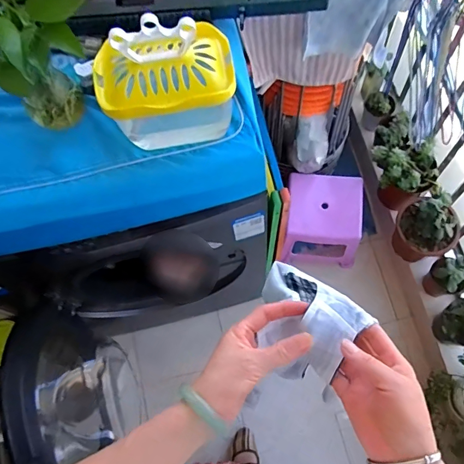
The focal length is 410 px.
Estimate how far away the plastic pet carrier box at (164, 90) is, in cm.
55.7
